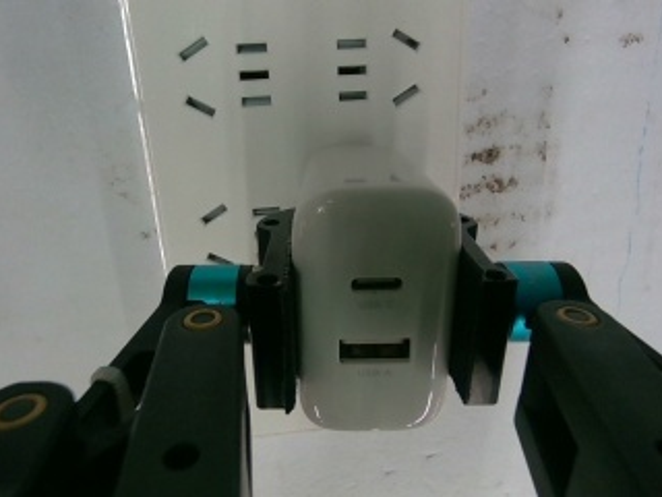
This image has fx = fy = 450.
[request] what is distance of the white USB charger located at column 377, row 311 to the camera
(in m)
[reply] 0.086
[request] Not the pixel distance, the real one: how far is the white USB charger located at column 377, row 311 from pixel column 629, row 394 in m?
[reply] 0.041
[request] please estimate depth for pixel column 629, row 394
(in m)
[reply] 0.058
